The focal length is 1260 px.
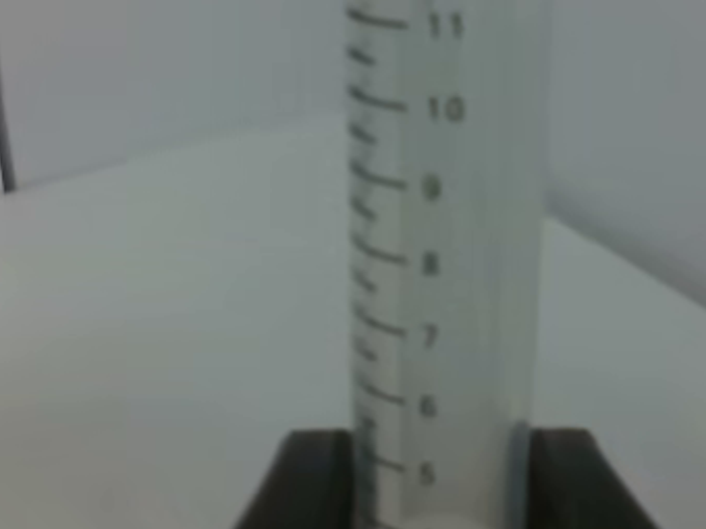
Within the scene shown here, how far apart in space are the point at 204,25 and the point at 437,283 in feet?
2.12

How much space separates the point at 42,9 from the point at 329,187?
0.18m

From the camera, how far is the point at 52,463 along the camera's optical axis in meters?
0.53

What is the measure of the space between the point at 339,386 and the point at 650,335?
16.3 cm

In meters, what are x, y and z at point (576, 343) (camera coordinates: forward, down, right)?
(0.618, 0.039, 0.109)

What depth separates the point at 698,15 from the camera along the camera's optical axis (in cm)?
60.7

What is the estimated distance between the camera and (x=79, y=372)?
57.8 centimetres

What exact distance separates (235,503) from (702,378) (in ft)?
0.76

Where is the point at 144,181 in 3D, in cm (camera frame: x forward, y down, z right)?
(72.1, -4.7, -11.8)

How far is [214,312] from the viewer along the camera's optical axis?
0.62 m

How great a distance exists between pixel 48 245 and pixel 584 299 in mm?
278

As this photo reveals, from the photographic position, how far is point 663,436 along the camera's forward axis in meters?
0.56

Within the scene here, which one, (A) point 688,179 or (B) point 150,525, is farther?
(A) point 688,179

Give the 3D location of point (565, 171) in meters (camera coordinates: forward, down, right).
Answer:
(0.723, -0.054, 0.123)

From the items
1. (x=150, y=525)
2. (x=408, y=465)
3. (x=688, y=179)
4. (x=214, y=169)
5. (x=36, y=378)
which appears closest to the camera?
(x=408, y=465)

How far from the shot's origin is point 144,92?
0.72 metres

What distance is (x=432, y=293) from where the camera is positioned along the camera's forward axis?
3.71 inches

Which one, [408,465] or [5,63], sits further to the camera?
[5,63]

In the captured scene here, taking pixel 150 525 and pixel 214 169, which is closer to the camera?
pixel 150 525

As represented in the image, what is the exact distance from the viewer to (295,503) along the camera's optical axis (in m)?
0.10

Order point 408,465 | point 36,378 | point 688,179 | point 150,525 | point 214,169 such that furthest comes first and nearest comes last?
point 214,169 → point 688,179 → point 36,378 → point 150,525 → point 408,465

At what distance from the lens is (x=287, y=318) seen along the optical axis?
0.62 meters

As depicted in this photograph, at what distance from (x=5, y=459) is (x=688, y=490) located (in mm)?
283
